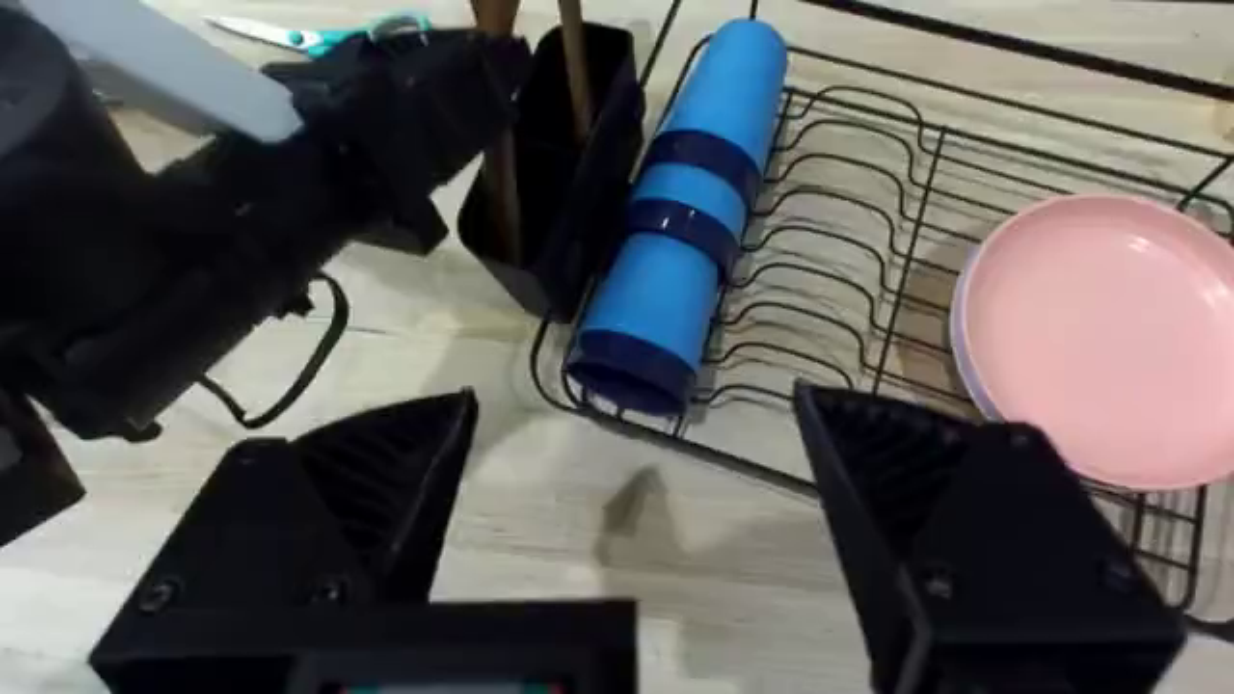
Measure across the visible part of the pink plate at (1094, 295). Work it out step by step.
Physical size ≈ 17.2 cm
Edge pixels: (1093, 195), (1093, 477)
Apparent size = 477 − 195 = 282 px
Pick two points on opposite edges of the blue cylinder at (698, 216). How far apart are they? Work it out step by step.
Physical size ≈ 6.8 cm
Edge pixels: (633, 195), (741, 231)
Apparent size = √((741 − 633)² + (231 − 195)²) = 114 px
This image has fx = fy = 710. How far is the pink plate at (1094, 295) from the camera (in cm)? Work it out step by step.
Depth = focal length × physical size ÷ apparent size = 710 × 17.2 ÷ 282 = 43.3 cm
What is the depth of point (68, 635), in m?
0.445
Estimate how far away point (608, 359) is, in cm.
38.2
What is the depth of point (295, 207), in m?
0.243
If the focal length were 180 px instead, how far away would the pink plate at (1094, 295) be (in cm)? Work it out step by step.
Depth = focal length × physical size ÷ apparent size = 180 × 17.2 ÷ 282 = 11.0 cm
